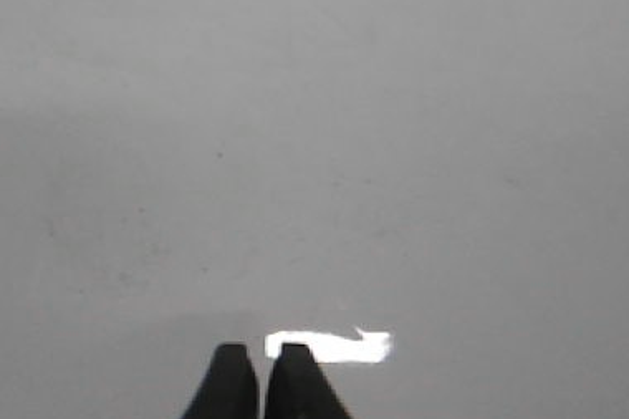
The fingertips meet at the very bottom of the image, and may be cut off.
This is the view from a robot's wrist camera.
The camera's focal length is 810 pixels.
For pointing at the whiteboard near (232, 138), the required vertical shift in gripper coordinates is up.
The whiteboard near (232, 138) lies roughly 5.7 cm from the fingertips.
